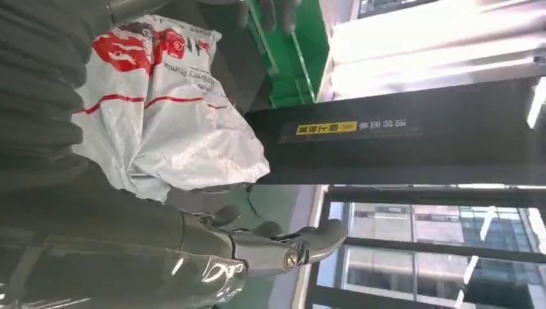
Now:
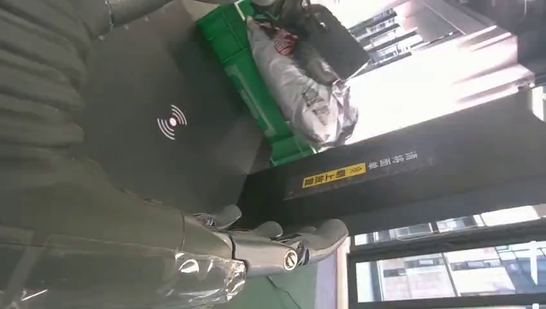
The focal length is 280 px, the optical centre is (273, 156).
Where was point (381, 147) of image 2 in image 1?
[374, 108]
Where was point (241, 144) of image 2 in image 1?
[243, 81]
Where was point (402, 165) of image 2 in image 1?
[390, 130]
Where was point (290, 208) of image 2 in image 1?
[282, 152]
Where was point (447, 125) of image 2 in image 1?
[442, 98]
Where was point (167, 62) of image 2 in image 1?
out of view
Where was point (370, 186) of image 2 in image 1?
[358, 144]
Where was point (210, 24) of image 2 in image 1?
out of view
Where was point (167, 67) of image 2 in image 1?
out of view
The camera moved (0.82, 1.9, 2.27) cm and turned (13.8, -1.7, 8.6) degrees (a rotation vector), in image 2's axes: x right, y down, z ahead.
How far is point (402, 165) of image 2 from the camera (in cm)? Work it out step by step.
Match in image 1: (390, 130)
Lens distortion: small
Without the rotation = (390, 130) rotated by (-13.8, 1.7, -8.6) degrees = (400, 179)
Parallax in y = 179 - 165 = 14 px
Pixels from centre = 179 - 156 = 23 px
Depth = (focal length * move down - pixels from centre * move ahead) / parallax = (280 * 1.9 - 23 * 2.27) / 14 = (532 - 52.21) / 14 = 479.79 / 14 = 34.3 cm
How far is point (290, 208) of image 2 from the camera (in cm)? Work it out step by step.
Match in image 1: (282, 152)
Lens distortion: small
Without the rotation = (282, 152) rotated by (-13.8, 1.7, -8.6) degrees = (295, 218)
Parallax in y = 218 - 208 = 10 px
Pixels from centre = 218 - 156 = 62 px
Depth = (focal length * move down - pixels from centre * move ahead) / parallax = (280 * 1.9 - 62 * 2.27) / 10 = (532 - 140.74) / 10 = 391.26 / 10 = 39.1 cm
